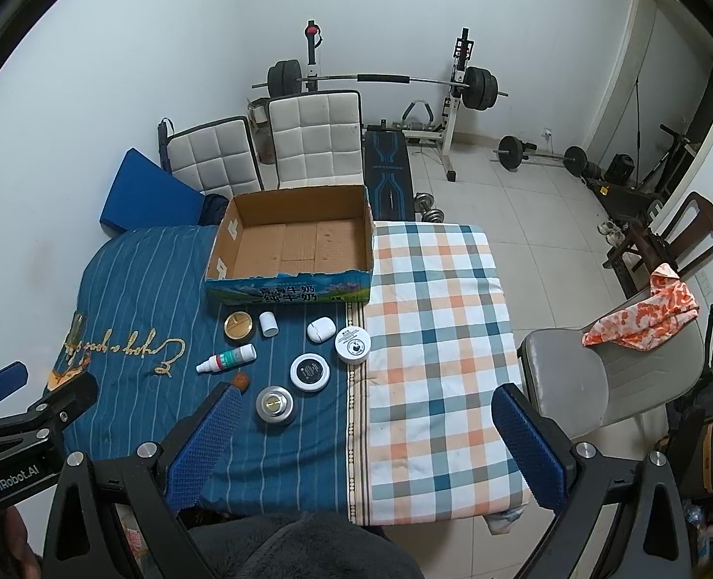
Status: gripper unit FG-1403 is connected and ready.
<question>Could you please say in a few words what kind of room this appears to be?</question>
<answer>A room with exercise equipment</answer>
<question>camera to the checked cloth @ (437,319) distance pls
Reply in plain English.</question>
<answer>58.1 cm.</answer>
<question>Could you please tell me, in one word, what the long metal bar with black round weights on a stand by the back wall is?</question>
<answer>Barbell</answer>
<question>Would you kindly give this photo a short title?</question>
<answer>Tabletop items in a home gym</answer>
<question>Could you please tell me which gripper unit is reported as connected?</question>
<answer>FG-1403</answer>
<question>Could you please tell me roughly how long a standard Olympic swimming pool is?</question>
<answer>An Olympic swimming pool is 50 metres long.</answer>
